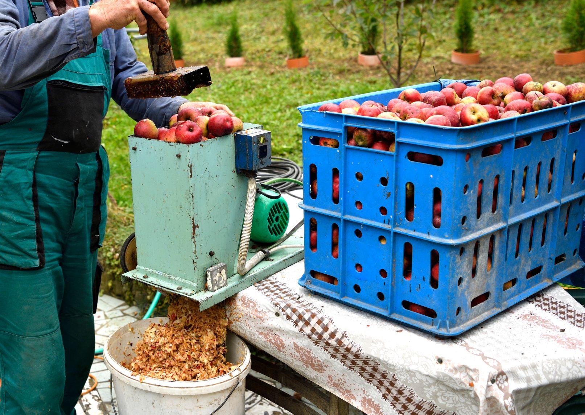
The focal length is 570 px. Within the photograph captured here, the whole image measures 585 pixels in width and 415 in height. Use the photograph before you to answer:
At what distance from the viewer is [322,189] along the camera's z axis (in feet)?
6.32

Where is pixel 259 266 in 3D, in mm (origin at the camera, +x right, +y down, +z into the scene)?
(-131, 236, 2260)

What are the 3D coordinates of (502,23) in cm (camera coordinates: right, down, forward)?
(366, -321, 989)

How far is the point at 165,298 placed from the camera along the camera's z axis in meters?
3.67

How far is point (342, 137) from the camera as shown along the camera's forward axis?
5.95 ft

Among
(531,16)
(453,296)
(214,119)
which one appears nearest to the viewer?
(453,296)

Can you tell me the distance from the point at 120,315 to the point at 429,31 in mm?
8077

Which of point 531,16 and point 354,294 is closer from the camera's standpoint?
point 354,294

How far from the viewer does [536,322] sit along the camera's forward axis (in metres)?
1.83

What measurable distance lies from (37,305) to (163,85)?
0.90m

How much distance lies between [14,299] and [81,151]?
567mm

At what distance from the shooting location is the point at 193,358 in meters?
2.10

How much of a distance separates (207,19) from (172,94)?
1244 centimetres

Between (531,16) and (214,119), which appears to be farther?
(531,16)

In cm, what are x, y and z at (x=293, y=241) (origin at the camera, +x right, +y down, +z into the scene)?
(0, 15, 251)

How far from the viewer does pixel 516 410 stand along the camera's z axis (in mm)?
1602

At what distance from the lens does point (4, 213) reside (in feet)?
6.34

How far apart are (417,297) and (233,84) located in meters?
6.75

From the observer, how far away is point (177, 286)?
6.81ft

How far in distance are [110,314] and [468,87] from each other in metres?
2.81

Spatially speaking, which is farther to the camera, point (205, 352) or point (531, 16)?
point (531, 16)

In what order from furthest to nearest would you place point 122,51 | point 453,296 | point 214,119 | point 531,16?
point 531,16
point 122,51
point 214,119
point 453,296

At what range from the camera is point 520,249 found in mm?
1877
